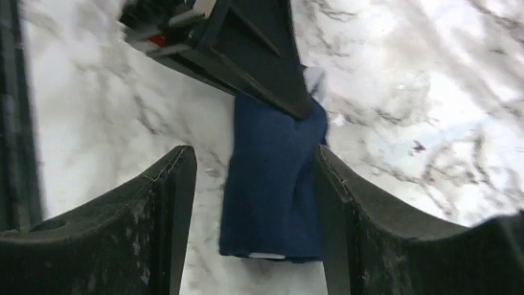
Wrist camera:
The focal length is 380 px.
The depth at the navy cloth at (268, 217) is seventeen centimetres.
